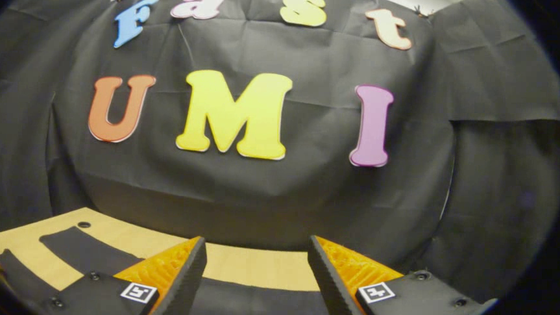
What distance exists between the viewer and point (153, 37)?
585mm

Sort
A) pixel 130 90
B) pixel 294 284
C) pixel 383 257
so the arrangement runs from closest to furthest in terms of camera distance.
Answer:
pixel 294 284
pixel 130 90
pixel 383 257

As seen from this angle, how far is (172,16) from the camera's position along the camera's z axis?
59.1cm

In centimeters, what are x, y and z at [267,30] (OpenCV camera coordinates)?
(-3.3, -57.3, 68.3)

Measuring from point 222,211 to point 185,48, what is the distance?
26.85 inches

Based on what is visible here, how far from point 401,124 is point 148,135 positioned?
95.3 cm

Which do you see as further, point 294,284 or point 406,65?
point 406,65

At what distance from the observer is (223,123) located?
644mm

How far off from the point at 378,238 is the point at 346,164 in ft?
1.284

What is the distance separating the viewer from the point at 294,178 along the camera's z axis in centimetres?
65.8

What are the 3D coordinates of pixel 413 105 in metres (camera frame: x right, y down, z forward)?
(0.576, -0.244, 0.732)

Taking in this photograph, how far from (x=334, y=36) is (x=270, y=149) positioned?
0.615m

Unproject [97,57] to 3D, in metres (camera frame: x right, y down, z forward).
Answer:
(-0.791, -0.509, 0.538)

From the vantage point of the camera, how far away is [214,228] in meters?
0.654

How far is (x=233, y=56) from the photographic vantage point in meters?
0.652

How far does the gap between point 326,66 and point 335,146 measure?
0.343 meters

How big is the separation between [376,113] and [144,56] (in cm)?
91.7

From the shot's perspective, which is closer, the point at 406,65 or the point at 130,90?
the point at 130,90

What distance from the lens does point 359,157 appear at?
2.274ft

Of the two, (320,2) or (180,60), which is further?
(320,2)

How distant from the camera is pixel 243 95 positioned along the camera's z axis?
656 millimetres

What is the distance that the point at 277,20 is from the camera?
0.697 m

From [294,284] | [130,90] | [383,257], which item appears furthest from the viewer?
[383,257]
